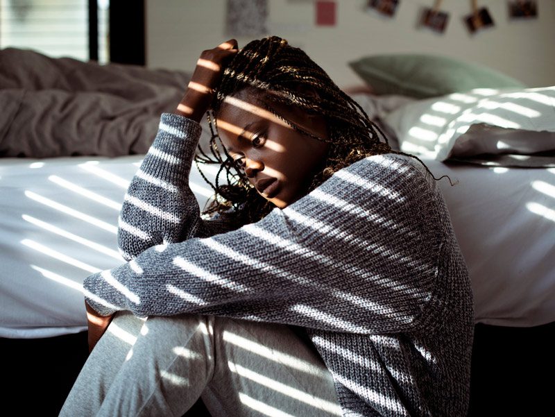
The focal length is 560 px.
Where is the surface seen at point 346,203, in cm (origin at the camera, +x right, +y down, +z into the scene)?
(9, -1, 75)

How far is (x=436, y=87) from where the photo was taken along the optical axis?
186 centimetres

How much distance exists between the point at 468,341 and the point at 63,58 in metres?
1.49

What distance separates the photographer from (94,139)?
4.79 ft

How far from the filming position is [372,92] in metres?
2.31

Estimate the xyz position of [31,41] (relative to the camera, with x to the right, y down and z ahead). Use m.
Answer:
(-1.24, -0.84, 2.81)

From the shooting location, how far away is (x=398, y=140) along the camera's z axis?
62.1 inches

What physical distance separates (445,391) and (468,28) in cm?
208

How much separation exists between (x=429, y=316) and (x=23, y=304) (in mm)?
758

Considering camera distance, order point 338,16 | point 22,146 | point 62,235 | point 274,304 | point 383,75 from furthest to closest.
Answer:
1. point 338,16
2. point 383,75
3. point 22,146
4. point 62,235
5. point 274,304

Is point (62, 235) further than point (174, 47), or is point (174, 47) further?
point (174, 47)

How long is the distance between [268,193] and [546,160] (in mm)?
629

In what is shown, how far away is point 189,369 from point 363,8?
2117 mm

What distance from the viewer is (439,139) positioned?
1.25 metres

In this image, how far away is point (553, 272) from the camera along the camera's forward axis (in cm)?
113

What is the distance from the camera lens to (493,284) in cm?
112

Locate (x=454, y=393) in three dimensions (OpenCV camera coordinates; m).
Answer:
(0.26, 0.27, 0.81)

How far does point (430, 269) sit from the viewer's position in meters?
0.79

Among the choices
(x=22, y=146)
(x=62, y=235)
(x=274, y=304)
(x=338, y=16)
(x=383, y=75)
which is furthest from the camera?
(x=338, y=16)

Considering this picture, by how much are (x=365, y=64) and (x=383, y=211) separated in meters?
1.41

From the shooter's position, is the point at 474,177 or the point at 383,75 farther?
the point at 383,75

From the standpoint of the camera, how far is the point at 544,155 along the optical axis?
118cm

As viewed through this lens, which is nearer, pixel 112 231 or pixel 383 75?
pixel 112 231
